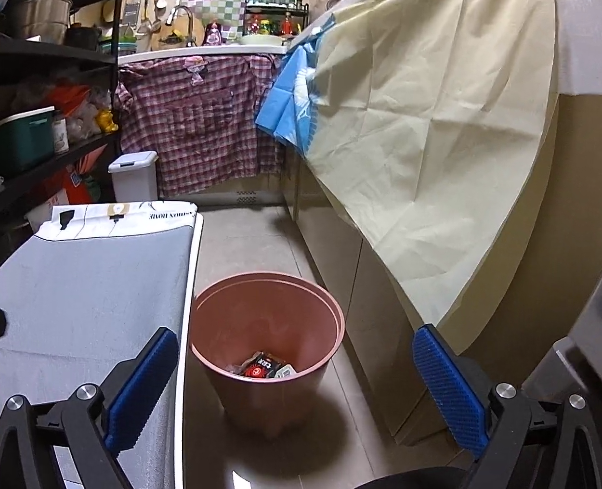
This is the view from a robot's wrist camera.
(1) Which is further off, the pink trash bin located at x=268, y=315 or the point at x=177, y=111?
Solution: The point at x=177, y=111
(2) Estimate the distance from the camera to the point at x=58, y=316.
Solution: 0.332 metres
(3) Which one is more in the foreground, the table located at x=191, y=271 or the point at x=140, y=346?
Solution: The point at x=140, y=346
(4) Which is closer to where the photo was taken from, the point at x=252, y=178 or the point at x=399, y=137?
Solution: The point at x=399, y=137
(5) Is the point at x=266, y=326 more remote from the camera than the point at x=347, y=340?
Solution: Nope
